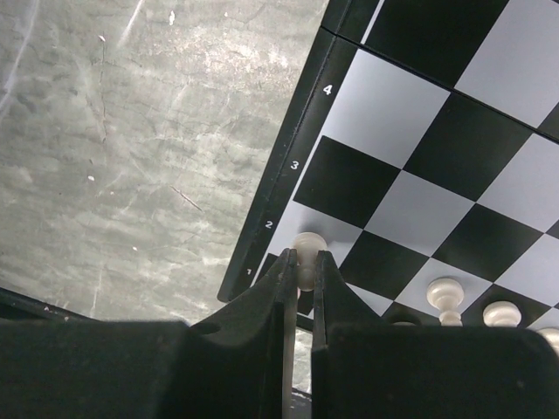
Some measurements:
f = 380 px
Quick one: depth of the spot at (543, 182) in cm?
12.5 cm

the depth at the spot at (91, 209) in cm?
20.3 cm

How much larger is the depth of the spot at (221, 79) than that of the spot at (239, 312) in cm?
6.4 cm

